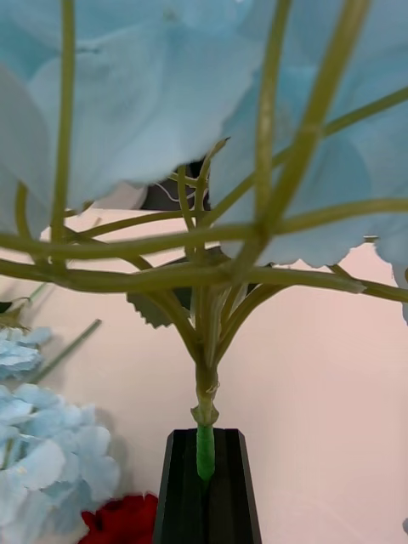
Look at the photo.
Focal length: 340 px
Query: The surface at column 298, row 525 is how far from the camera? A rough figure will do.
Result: 26 centimetres
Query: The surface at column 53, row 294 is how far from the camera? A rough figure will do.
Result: 46 centimetres
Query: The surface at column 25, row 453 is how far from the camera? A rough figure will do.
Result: 27 centimetres
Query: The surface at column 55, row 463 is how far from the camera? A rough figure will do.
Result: 26 centimetres
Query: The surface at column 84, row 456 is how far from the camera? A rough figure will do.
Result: 29 centimetres
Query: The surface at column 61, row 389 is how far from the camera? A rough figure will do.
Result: 38 centimetres
